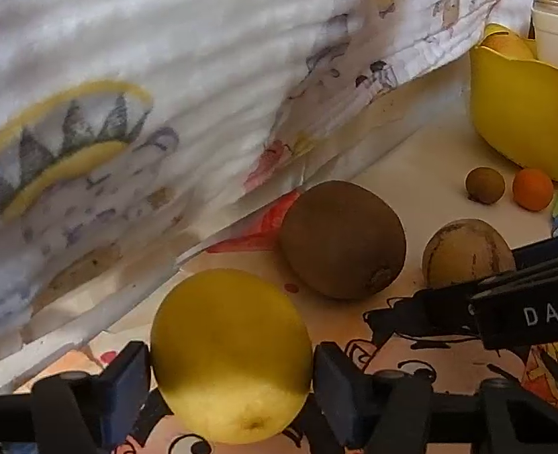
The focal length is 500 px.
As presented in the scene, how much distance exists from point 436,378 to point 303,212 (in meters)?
0.096

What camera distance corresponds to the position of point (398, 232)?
23.2 centimetres

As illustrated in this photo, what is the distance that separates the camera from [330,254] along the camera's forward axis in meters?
0.219

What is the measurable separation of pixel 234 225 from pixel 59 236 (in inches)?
6.40

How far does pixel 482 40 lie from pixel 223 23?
0.350 meters

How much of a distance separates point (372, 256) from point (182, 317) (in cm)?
10.6

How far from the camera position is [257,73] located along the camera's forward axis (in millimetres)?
127

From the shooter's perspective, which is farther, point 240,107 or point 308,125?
point 308,125

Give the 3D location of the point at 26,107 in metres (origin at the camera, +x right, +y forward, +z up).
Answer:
(-0.038, 0.067, 0.018)

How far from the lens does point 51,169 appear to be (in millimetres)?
76

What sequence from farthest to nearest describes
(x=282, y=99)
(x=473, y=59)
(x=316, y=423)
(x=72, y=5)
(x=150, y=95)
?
(x=473, y=59) > (x=316, y=423) > (x=282, y=99) > (x=150, y=95) > (x=72, y=5)

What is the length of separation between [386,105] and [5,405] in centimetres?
33.7

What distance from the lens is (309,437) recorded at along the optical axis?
0.172 m

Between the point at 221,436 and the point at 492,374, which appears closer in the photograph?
the point at 221,436

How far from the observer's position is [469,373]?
0.204 metres

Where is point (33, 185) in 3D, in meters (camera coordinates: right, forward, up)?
(-0.040, 0.075, 0.007)

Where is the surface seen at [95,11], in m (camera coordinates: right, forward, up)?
(-0.029, 0.071, 0.035)

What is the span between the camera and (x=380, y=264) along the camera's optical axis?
0.221 m

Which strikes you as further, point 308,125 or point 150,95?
point 308,125

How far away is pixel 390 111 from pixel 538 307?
0.877 feet

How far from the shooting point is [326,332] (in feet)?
0.725

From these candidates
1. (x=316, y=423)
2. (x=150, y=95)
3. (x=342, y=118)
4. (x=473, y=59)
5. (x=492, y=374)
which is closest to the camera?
(x=150, y=95)

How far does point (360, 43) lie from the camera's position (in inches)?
9.55
